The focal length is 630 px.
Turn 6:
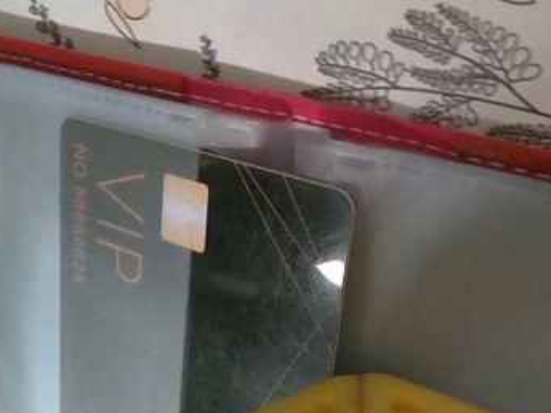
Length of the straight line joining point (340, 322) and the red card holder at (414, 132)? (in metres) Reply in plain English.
Between point (340, 322) and the red card holder at (414, 132), the distance is 0.032 m.
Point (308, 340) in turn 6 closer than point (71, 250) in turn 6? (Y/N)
Y.
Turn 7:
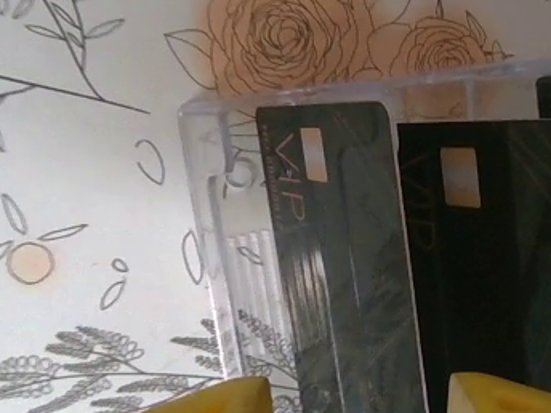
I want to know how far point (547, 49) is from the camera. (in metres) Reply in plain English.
The camera's distance to point (547, 49) comes out to 0.165 m.
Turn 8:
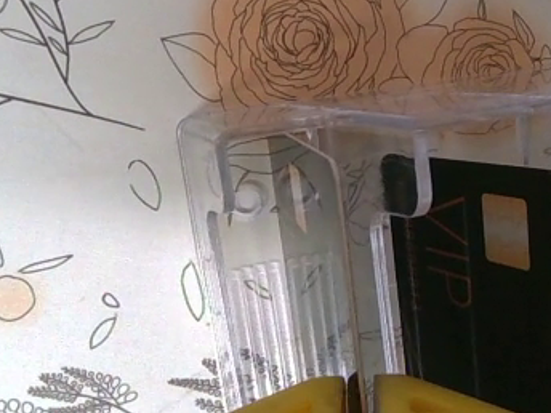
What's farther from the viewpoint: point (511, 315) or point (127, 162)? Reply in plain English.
Out of point (511, 315) and point (127, 162), the one further from the camera is point (127, 162).
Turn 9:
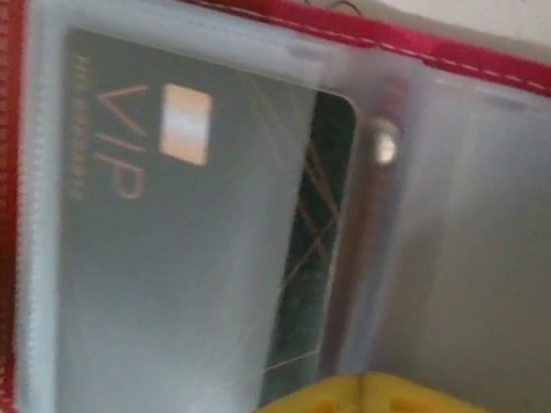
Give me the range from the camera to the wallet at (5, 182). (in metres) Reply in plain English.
The wallet at (5, 182) appears at a camera distance of 0.137 m.
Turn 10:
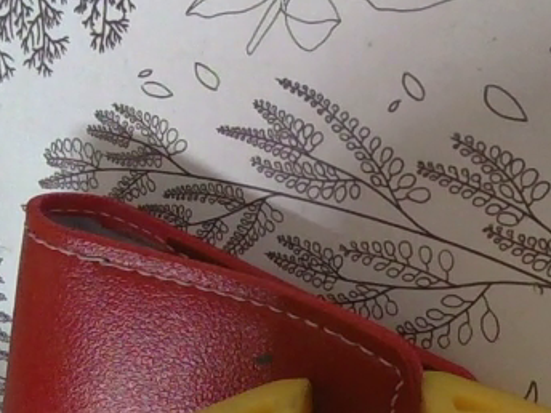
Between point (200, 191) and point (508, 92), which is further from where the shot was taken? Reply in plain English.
Measured from the camera, the farther of point (508, 92) and point (200, 191) is point (200, 191).
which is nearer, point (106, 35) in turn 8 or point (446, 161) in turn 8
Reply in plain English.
Of point (106, 35) in turn 8 and point (446, 161) in turn 8, the one in front from the camera's view is point (446, 161) in turn 8.
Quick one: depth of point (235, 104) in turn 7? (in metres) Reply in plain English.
The distance from the camera to point (235, 104) in turn 7 is 0.149 m.
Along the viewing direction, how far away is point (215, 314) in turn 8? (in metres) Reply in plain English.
The photo places point (215, 314) in turn 8 at a depth of 0.138 m.
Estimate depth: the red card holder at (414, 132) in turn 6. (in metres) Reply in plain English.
Measured from the camera, the red card holder at (414, 132) in turn 6 is 0.085 m away.
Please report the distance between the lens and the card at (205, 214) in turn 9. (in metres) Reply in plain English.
The distance from the camera to the card at (205, 214) in turn 9 is 0.109 m.
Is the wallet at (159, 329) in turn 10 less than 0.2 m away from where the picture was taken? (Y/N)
Y.
